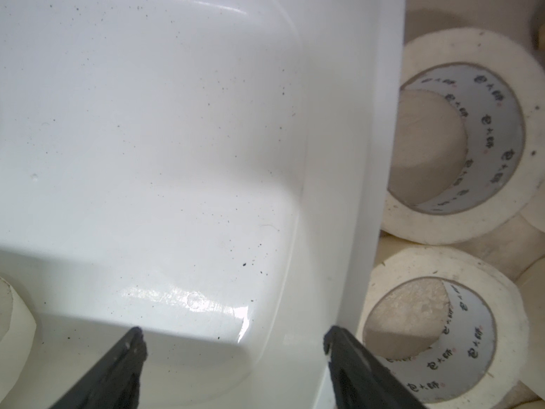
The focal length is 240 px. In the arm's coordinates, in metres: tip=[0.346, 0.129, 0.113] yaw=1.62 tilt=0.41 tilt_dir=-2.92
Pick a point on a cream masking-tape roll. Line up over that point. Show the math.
Cream masking-tape roll: pixel (463, 374)
Going straight down, the gripper lands at: (248, 269)
Offset right in the picture ≈ 0.147 m
Offset up in the picture ≈ -0.056 m
Picture right, in the arm's axes = (cos(yaw), sin(yaw)) = (cos(1.62), sin(1.62)) = (-0.049, 0.999)
Picture up, in the arm's axes = (-sin(yaw), cos(yaw)) = (-0.999, -0.049)
Move = offset right × picture right + offset up × picture up = 0.147 × (-0.049, 0.999) + (-0.056) × (-0.999, -0.049) = (0.049, 0.150) m
Target = tip + move = (0.346, 0.129) + (0.049, 0.150) = (0.395, 0.279) m
Distance to move = √(0.049² + 0.150²) = 0.158 m
Lined up before the move (within 0.02 m)? 0.158 ≥ 0.02, so no
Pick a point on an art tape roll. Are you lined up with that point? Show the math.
Art tape roll: pixel (470, 65)
Going straight down, the gripper lands at: (248, 269)
Offset right in the picture ≈ 0.125 m
Offset up in the picture ≈ 0.125 m
Picture right, in the arm's axes = (cos(yaw), sin(yaw)) = (cos(1.62), sin(1.62)) = (-0.049, 0.999)
Picture up, in the arm's axes = (-sin(yaw), cos(yaw)) = (-0.999, -0.049)
Move = offset right × picture right + offset up × picture up = 0.125 × (-0.049, 0.999) + 0.125 × (-0.999, -0.049) = (-0.131, 0.119) m
Target = tip + move = (0.346, 0.129) + (-0.131, 0.119) = (0.215, 0.248) m
Distance to move = √((-0.131)² + 0.119²) = 0.177 m
Lined up (within 0.02 m)? 0.177 ≥ 0.02, so no
